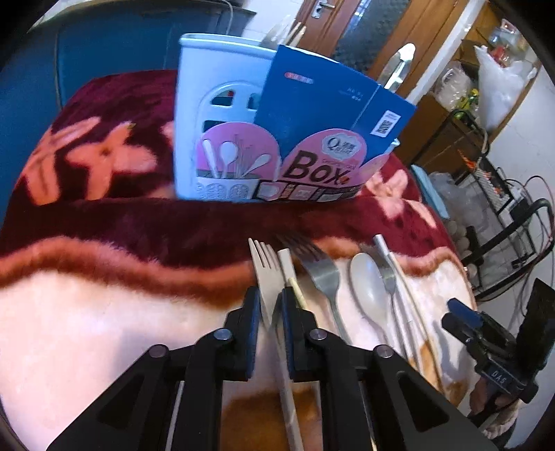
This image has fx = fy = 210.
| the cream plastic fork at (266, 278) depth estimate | 5 inches |
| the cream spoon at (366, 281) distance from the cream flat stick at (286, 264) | 3 inches |
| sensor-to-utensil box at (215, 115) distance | 4 inches |
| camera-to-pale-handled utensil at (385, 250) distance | 7 inches |
